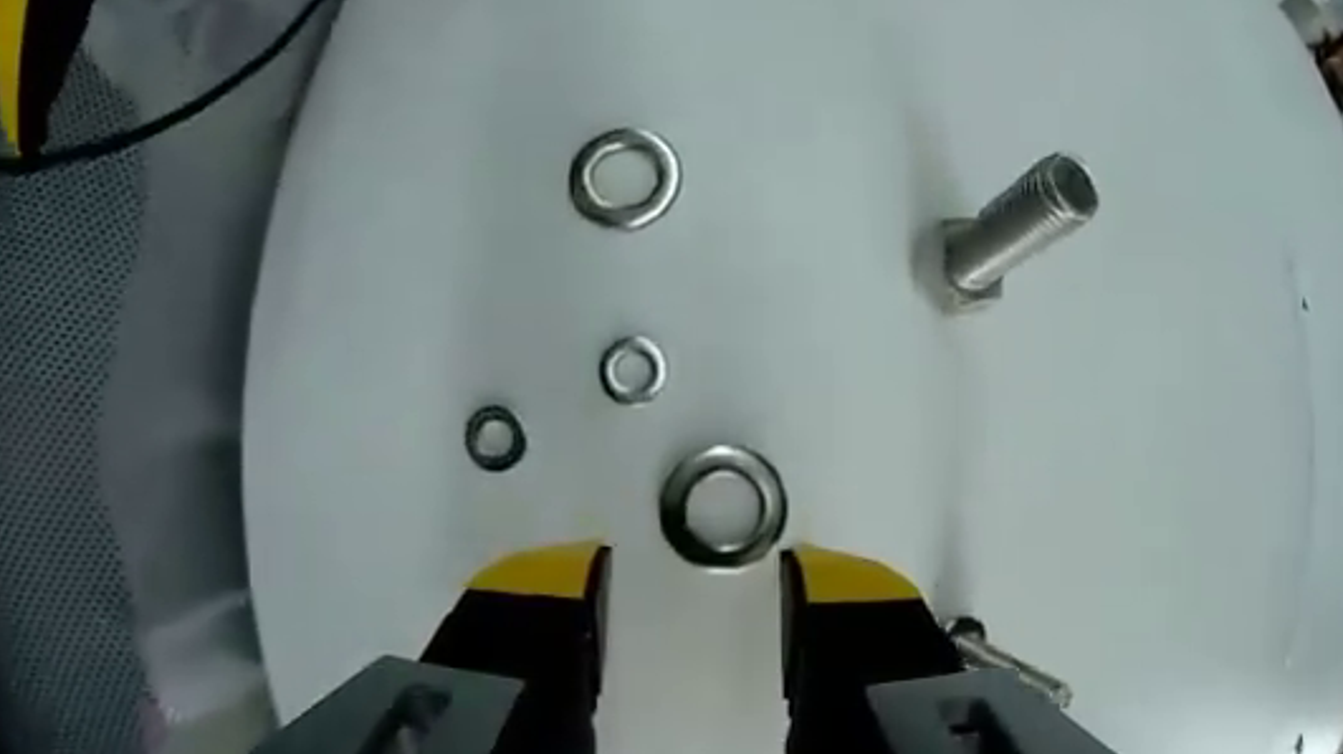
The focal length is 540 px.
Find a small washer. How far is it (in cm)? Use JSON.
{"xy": [595, 208], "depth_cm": 16.2}
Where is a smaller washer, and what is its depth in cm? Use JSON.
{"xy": [631, 352], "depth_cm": 15.2}
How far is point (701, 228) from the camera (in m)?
0.16
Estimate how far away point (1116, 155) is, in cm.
17.6
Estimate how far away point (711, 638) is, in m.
0.13
